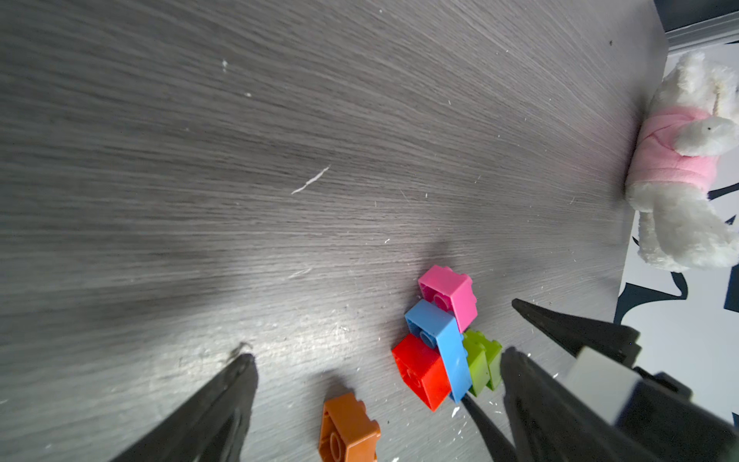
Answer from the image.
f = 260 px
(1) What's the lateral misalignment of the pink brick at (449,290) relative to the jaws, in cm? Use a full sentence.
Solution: Relative to the jaws, the side-to-side position of the pink brick at (449,290) is 4.8 cm to the right.
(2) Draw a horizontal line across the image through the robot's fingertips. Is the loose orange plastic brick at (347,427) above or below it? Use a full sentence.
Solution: In the image, the loose orange plastic brick at (347,427) is below the robot's fingertips.
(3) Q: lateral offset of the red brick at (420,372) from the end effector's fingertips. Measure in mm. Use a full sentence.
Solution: Taken left-right from the claw, the red brick at (420,372) is located 28 mm to the right.
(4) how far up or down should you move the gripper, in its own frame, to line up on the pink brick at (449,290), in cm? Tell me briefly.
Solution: You'd move 2.2 cm down.
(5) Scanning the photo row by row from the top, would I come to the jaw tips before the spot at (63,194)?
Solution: No.
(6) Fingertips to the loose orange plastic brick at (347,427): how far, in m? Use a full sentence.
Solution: The gap between the jaw tips and the loose orange plastic brick at (347,427) is about 0.071 m.
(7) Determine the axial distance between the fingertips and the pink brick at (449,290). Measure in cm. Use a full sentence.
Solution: The forward offset of the pink brick at (449,290) from the gripper's fingertips along the gripper's axis is 6.7 cm.
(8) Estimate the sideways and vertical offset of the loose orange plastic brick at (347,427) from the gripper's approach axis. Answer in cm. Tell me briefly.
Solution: Shift 1.5 cm to the left and 6.7 cm down.
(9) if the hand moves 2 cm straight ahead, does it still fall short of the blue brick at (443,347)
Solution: Yes
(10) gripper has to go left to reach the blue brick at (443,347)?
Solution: No
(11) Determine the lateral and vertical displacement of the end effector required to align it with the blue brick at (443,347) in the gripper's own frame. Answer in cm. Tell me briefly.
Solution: You'd move 4.3 cm to the right and 4.9 cm down.
